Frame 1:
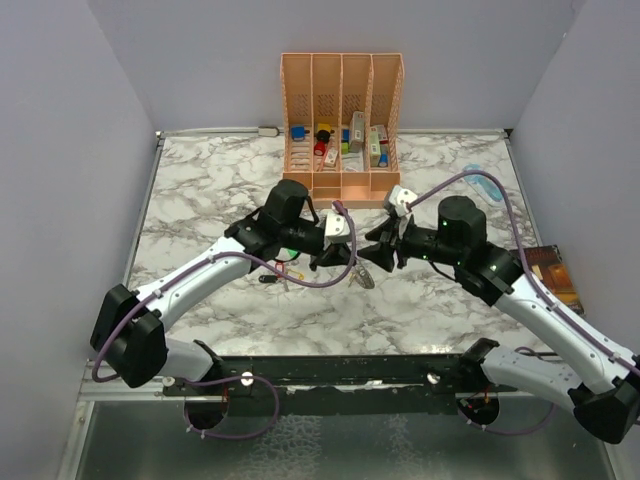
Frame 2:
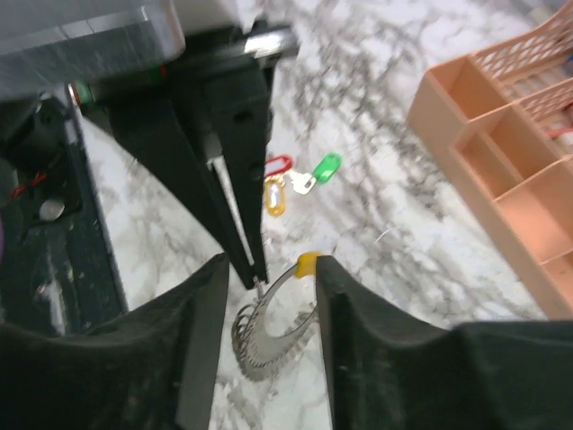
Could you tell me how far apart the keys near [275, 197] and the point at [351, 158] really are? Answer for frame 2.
Just about 114 mm.
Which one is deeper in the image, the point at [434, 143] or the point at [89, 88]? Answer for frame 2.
The point at [434, 143].
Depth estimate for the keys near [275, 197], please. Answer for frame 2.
That's 441 mm.
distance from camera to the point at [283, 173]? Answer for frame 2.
Maybe 458 mm.
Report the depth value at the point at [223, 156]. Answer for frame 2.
Roughly 141 mm from the viewpoint.
